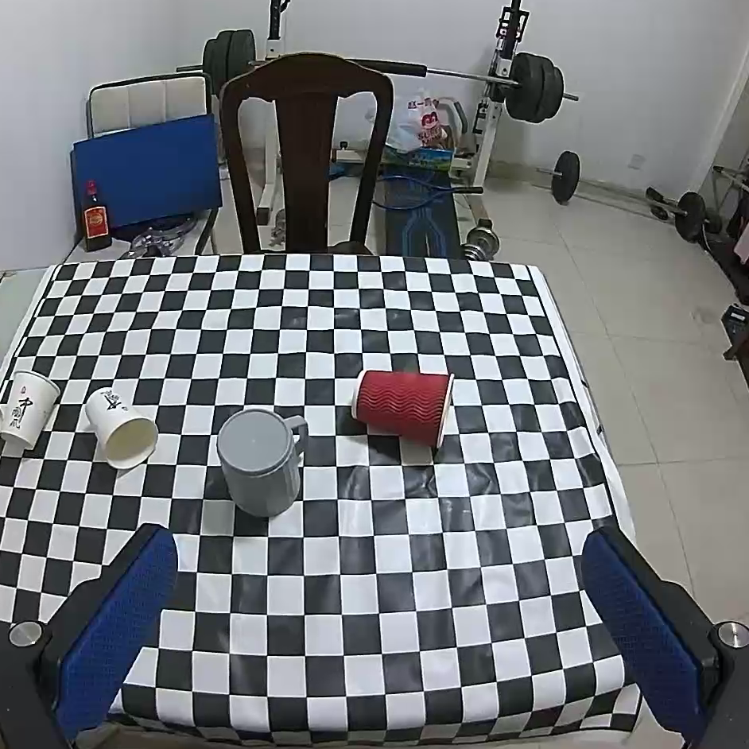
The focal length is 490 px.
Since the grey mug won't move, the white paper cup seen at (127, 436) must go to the right in the image to meet it.
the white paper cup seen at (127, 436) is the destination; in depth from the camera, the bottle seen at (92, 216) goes closer
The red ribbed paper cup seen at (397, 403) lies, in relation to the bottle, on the right side of it in the image.
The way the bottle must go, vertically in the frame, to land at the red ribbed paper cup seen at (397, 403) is down.
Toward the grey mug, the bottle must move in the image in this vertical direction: down.
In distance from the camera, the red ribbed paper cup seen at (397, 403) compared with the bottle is closer.
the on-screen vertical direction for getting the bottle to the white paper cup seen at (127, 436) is down
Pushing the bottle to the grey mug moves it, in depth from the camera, closer
